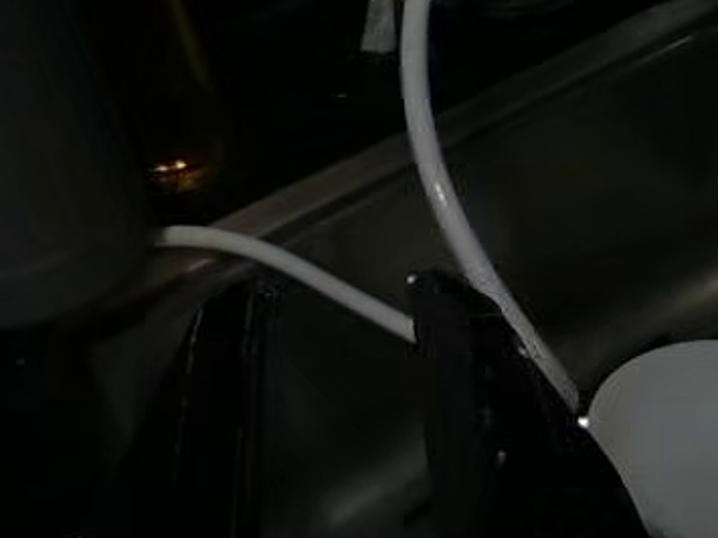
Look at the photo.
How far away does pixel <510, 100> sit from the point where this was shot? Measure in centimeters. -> 46.6
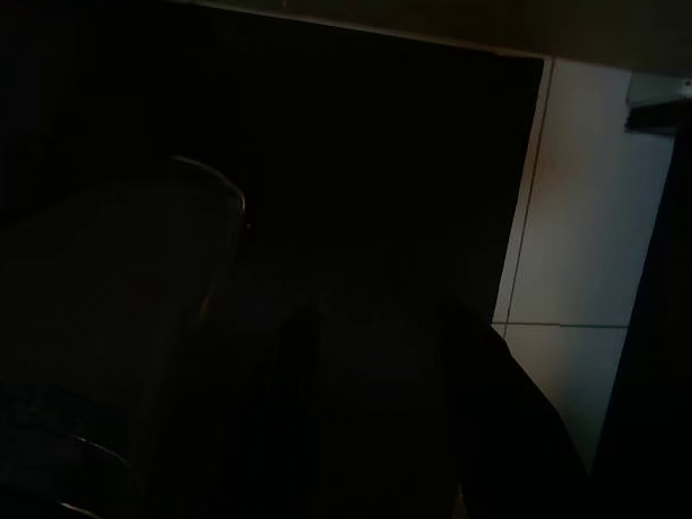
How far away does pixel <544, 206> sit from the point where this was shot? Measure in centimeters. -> 64.8
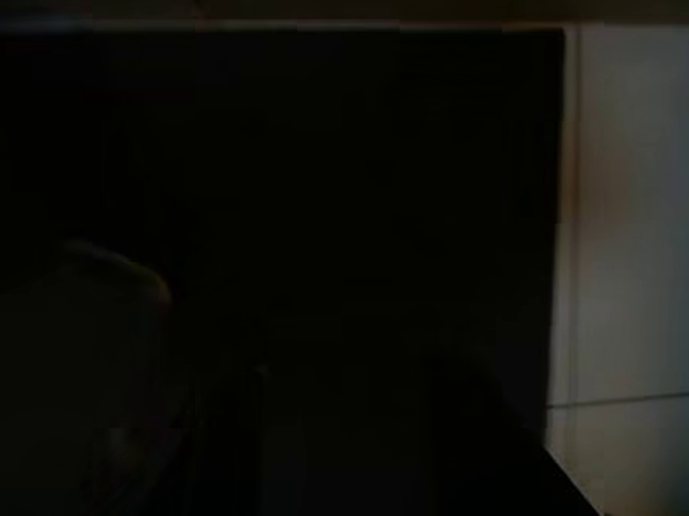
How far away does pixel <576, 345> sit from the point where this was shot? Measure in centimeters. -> 67.0
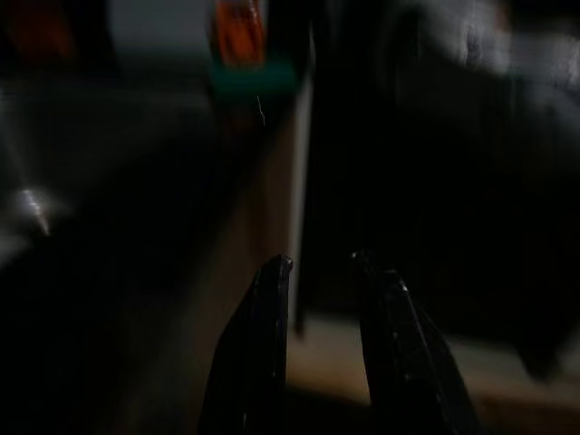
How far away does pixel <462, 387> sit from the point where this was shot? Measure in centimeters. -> 6.6
